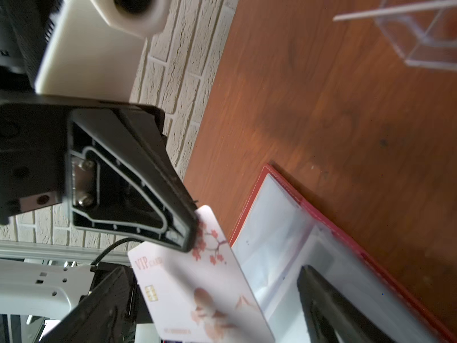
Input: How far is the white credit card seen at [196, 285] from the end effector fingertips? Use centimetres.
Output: 0.9
